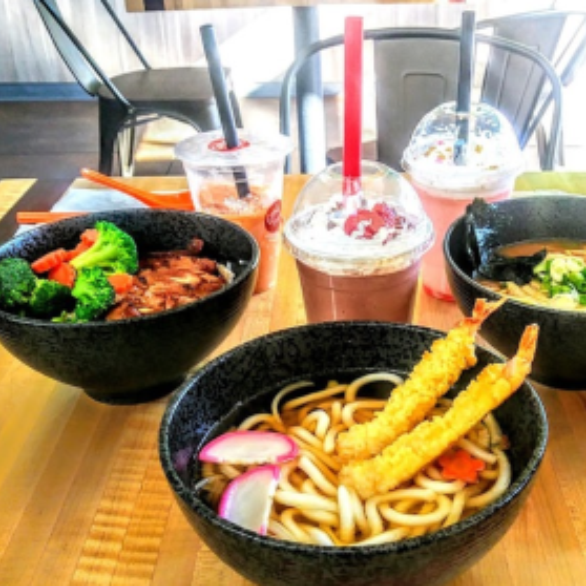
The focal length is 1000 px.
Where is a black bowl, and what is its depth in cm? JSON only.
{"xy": [135, 339], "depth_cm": 59.1}
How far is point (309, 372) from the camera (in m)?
0.61
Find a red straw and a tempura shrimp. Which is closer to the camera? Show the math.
Red straw: at (353, 103), depth ≈ 64.7 cm
Tempura shrimp: at (442, 427), depth ≈ 54.5 cm
Depths: 54.5 < 64.7
Closer to the camera: tempura shrimp
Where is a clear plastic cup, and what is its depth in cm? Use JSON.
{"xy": [463, 177], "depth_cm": 74.3}
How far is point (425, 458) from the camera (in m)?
0.54
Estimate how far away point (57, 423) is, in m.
0.65
